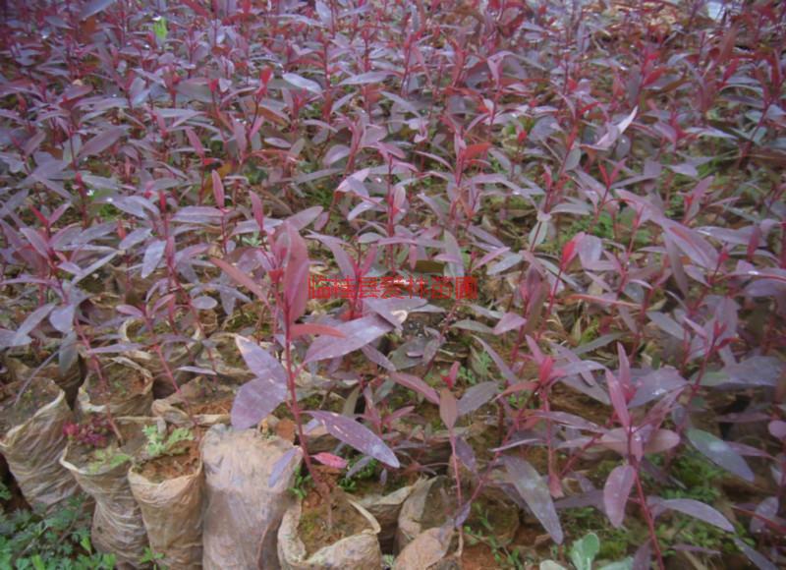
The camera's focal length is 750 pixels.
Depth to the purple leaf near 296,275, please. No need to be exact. 0.51 m
